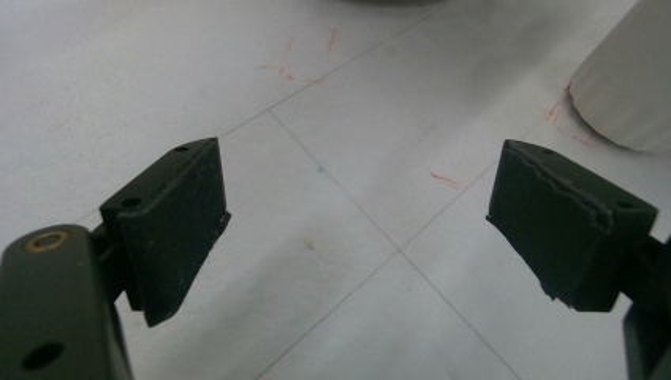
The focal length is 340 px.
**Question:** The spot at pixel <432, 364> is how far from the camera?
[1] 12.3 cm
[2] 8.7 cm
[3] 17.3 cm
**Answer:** [1]

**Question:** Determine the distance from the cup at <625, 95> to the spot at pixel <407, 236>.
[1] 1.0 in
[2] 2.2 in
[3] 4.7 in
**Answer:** [3]

